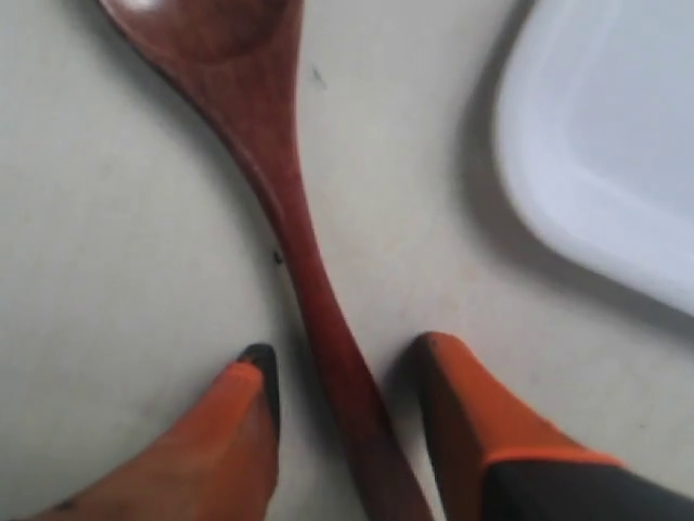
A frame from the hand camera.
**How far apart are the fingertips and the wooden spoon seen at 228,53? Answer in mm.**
74 mm.

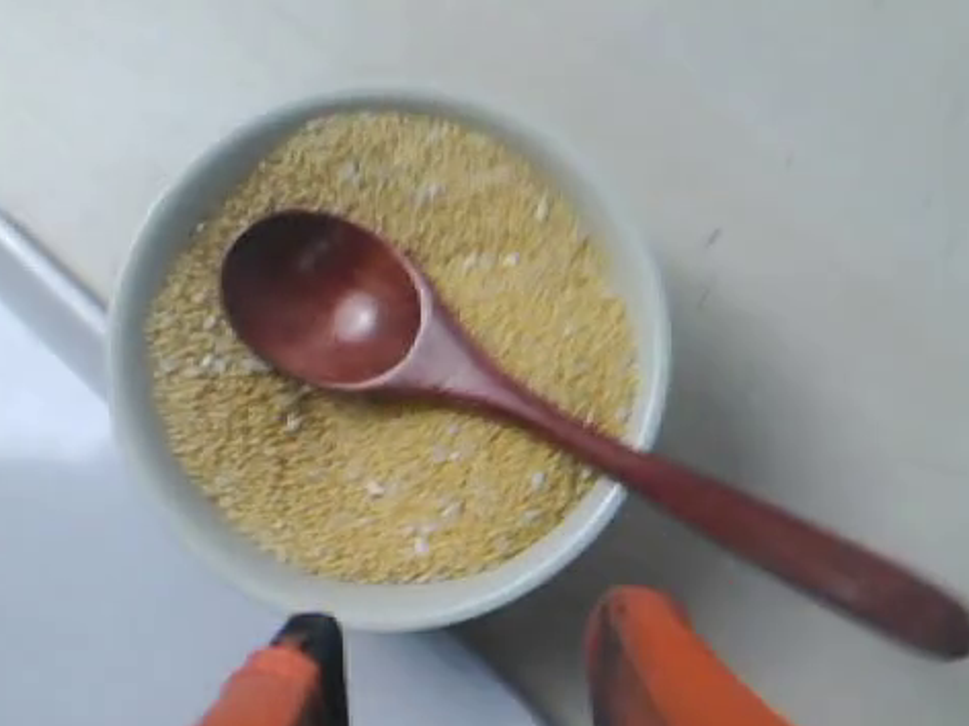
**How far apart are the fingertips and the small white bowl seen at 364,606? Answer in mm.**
100 mm.

